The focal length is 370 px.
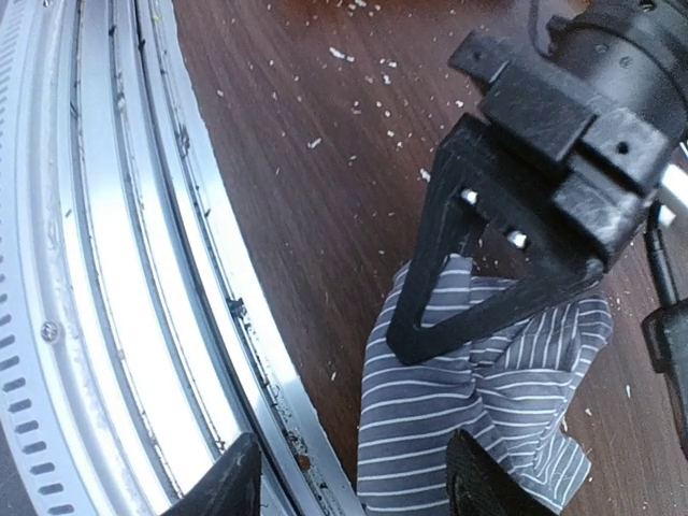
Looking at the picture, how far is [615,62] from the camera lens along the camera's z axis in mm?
76

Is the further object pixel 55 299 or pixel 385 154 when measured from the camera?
pixel 385 154

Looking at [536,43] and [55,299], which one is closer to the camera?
[55,299]

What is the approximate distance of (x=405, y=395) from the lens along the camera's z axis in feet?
0.402

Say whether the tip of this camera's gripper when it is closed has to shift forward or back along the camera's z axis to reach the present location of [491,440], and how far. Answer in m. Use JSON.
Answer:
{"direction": "forward", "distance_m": 0.020}

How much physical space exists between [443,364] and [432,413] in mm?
18

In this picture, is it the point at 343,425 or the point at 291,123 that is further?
the point at 291,123

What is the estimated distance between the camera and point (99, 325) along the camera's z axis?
0.141 metres

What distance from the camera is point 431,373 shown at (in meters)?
0.124

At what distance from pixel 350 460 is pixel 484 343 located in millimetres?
82

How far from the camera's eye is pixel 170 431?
0.445 feet

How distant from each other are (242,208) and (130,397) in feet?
0.343

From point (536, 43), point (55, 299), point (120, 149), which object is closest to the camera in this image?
point (55, 299)

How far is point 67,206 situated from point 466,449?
205mm

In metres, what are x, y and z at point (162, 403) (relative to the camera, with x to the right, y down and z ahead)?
(-0.083, 0.066, 0.139)

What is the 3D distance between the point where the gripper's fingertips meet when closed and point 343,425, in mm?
63

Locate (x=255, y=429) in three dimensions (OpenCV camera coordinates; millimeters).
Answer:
(-46, 85, 161)

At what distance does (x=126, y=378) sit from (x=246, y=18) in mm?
232

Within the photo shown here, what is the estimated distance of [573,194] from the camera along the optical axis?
0.073m

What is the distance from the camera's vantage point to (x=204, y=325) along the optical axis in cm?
16.2

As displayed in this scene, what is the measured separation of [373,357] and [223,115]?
5.84 inches

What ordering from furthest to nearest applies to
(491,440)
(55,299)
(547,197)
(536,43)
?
(536,43) → (55,299) → (491,440) → (547,197)

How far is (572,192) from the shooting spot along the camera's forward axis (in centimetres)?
7.3

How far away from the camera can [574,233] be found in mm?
81

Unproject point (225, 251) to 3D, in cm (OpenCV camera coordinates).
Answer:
(-6.2, -0.2, 17.6)

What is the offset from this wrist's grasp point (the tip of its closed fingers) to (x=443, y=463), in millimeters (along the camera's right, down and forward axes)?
(31, 16, 16)

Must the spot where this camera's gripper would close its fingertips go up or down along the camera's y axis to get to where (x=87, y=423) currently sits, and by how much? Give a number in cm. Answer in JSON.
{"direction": "down", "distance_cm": 2.2}
